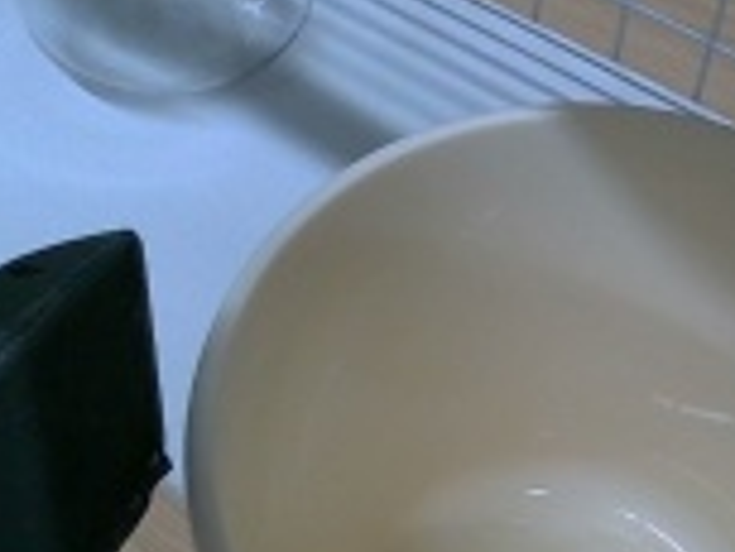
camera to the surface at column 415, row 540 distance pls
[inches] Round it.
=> 6 inches.
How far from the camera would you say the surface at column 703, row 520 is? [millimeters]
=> 137 millimeters.
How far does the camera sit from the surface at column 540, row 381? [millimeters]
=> 142 millimeters.
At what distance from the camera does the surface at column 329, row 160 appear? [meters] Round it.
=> 0.25 meters.
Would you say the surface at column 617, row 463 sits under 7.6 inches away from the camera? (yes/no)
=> Yes.
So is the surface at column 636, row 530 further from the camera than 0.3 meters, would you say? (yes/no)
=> No.
